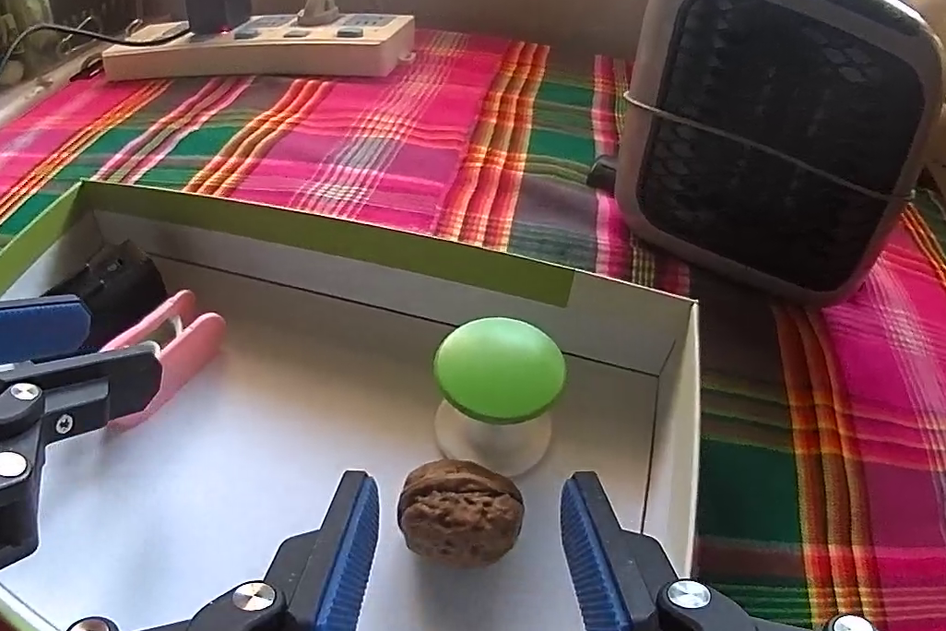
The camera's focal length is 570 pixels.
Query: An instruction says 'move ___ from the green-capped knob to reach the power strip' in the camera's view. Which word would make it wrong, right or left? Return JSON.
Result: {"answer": "right"}
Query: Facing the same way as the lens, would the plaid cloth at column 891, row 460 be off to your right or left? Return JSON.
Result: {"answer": "right"}
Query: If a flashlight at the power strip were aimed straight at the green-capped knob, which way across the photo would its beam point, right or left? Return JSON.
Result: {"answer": "right"}
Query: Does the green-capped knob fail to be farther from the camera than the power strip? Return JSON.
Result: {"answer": "yes"}
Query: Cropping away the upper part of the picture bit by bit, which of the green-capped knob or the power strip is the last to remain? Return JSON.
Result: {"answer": "the green-capped knob"}
